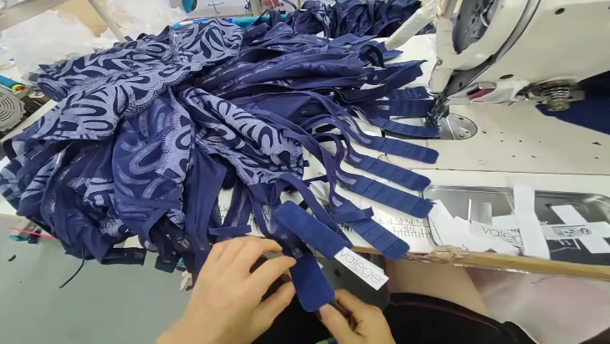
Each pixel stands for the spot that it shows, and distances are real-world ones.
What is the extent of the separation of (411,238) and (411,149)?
14.0cm

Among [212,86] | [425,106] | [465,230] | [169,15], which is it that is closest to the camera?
[465,230]

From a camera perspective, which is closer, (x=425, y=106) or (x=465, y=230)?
(x=465, y=230)

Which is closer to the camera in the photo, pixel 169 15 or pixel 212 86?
pixel 212 86

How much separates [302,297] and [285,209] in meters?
0.101

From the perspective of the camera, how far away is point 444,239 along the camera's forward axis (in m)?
0.291

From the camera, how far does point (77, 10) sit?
59.5 cm

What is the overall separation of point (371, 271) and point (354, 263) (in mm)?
16

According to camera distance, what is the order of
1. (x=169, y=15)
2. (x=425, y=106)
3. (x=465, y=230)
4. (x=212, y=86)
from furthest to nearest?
(x=169, y=15)
(x=425, y=106)
(x=212, y=86)
(x=465, y=230)

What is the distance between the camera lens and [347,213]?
0.970 feet

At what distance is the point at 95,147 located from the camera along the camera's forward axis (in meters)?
0.274

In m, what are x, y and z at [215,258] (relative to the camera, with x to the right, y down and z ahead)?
(-0.088, 0.109, 0.257)

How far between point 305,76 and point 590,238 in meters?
0.350

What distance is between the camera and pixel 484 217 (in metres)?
0.303

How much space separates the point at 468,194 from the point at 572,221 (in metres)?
0.084

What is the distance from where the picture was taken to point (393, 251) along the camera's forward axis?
281 millimetres

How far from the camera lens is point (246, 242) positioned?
252 millimetres

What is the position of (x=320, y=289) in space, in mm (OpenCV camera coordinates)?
(10, 128, 245)

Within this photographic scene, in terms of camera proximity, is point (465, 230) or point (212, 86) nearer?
point (465, 230)

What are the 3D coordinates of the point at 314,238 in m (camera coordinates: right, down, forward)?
(0.006, 0.086, 0.282)

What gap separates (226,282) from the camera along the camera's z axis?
22.6cm

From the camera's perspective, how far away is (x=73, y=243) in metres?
0.261

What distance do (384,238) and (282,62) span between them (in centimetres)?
29.7
